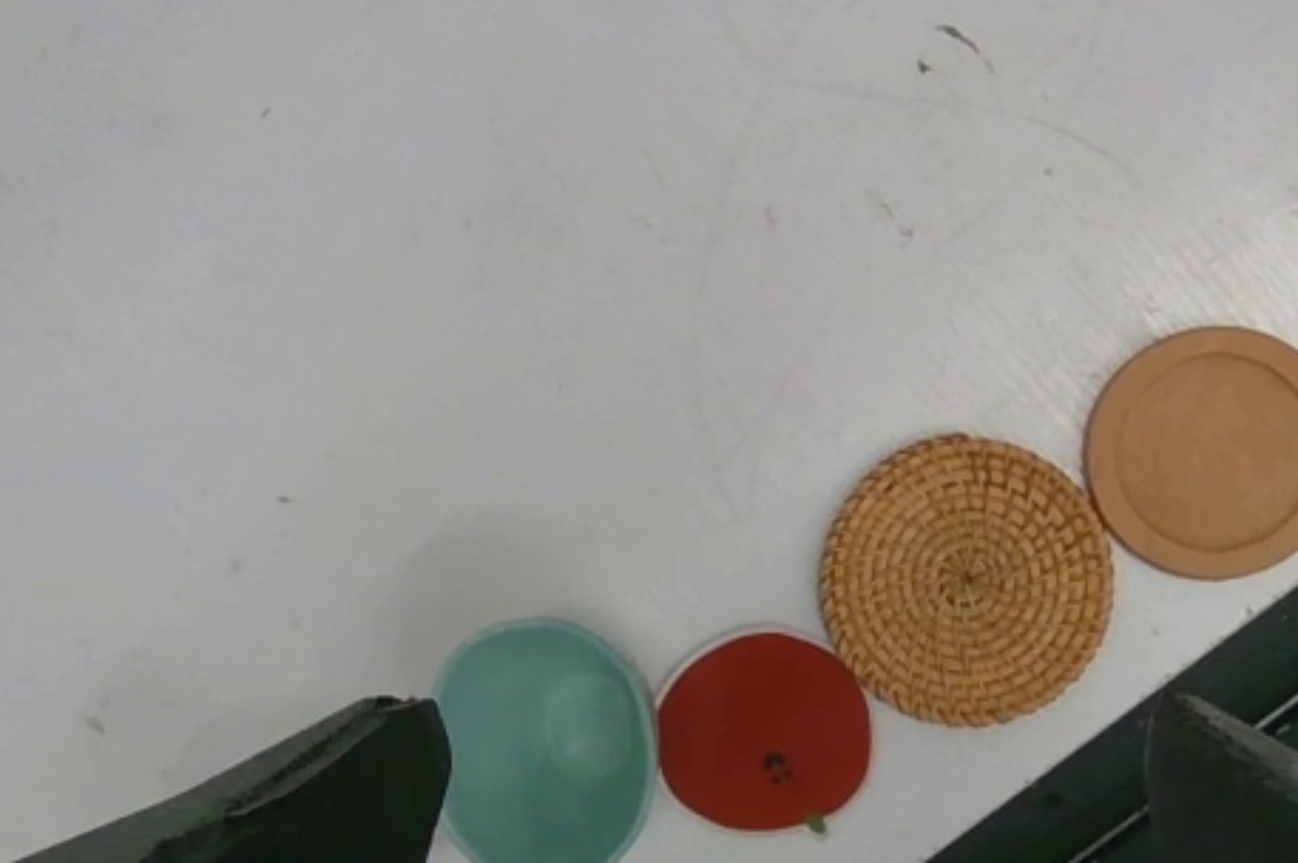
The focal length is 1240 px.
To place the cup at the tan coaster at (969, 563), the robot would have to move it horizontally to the right in the image.
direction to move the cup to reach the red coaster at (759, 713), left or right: right
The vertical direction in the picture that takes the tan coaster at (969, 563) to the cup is down.
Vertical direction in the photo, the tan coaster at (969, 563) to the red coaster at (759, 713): down.
